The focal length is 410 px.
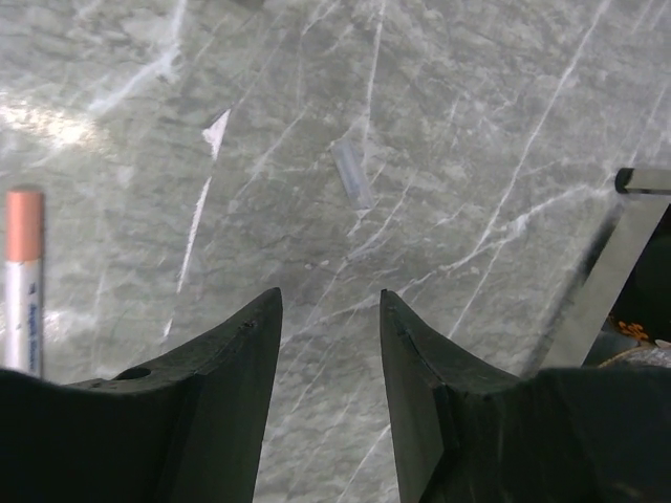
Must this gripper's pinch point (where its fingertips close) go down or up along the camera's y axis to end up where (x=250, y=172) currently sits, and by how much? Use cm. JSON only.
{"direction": "up", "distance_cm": 6.0}

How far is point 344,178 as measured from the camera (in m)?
0.248

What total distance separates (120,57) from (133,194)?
0.064m

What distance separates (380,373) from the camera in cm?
28.3

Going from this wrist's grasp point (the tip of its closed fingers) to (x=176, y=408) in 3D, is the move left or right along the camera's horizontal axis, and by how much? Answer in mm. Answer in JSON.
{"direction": "left", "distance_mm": 18}

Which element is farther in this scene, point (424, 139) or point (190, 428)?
point (424, 139)

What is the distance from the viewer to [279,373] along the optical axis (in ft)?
0.822

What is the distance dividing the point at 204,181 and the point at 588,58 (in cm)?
31.1

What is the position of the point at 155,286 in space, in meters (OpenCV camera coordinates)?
(-0.097, 0.019, 0.213)

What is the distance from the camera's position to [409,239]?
0.276 m

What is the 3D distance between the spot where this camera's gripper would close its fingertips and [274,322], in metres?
0.023

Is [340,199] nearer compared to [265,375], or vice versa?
[265,375]

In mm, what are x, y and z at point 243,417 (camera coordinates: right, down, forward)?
(-23, 39, 95)

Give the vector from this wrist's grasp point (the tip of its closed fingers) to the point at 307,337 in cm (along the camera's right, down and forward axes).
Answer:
(-1.7, 3.6, 10.6)

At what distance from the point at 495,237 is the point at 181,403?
28.7 centimetres

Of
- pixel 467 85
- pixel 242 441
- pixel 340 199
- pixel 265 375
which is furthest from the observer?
pixel 467 85

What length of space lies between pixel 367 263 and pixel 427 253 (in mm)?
47

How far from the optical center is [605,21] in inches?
12.80

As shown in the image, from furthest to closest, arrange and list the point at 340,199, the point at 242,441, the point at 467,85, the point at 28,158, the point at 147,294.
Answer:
1. the point at 467,85
2. the point at 340,199
3. the point at 147,294
4. the point at 28,158
5. the point at 242,441

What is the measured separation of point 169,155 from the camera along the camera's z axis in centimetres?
20.6

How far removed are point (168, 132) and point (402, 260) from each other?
0.160m

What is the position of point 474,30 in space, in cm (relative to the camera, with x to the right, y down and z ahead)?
(8.7, -14.6, 27.3)

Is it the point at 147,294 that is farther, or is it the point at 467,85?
the point at 467,85

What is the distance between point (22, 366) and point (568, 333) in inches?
14.08

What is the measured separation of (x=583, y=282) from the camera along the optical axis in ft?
1.195

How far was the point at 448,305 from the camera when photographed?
0.985ft

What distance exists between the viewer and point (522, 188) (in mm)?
314
